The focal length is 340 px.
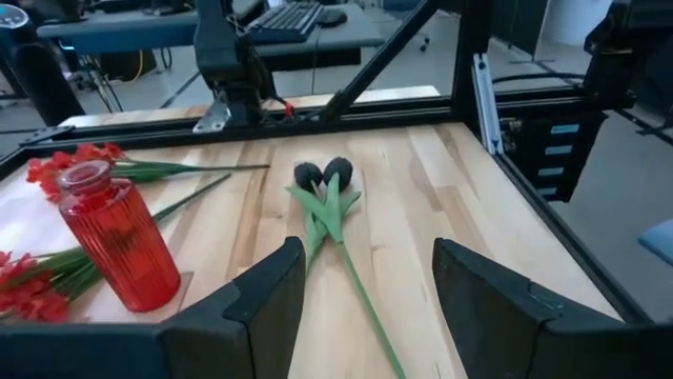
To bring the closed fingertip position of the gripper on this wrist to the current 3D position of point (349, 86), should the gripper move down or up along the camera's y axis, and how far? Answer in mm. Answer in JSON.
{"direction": "up", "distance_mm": 181}

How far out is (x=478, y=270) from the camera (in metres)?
0.08

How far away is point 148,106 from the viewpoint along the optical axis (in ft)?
9.85

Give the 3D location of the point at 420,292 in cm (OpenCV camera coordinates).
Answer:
(7.1, 8.7, 29.8)

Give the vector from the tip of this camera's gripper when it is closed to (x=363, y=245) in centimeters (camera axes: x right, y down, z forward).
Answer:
(1.4, 3.5, 23.9)

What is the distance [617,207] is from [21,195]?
2086 millimetres

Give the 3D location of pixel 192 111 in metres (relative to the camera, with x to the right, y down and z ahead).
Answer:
(-0.291, -0.162, 0.674)

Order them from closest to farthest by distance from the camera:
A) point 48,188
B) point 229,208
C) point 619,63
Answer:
1. point 229,208
2. point 48,188
3. point 619,63

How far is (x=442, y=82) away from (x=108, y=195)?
3.04m

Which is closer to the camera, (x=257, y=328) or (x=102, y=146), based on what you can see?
(x=257, y=328)

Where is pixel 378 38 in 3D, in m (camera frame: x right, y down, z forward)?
(0.093, -0.374, 0.823)

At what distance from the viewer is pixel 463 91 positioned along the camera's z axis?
0.53 m

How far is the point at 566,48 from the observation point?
348.4cm

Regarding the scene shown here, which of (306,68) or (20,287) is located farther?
(306,68)

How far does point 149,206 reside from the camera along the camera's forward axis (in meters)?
0.43

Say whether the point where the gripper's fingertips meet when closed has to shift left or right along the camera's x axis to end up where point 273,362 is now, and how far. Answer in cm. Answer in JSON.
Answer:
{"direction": "left", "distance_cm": 2.4}

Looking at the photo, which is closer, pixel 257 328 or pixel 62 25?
pixel 257 328

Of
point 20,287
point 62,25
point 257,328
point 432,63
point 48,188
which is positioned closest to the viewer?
point 257,328

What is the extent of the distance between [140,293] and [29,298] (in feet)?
0.32

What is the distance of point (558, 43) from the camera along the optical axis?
3589 mm

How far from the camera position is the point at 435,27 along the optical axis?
449.8 cm

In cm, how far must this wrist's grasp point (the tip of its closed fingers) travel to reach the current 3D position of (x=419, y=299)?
20.5

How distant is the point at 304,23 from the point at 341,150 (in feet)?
1.76

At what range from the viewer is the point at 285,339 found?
8.2cm

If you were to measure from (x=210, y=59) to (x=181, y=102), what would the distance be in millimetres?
2930

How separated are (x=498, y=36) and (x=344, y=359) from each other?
14.518 ft

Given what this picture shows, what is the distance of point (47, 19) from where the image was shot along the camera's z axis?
0.79m
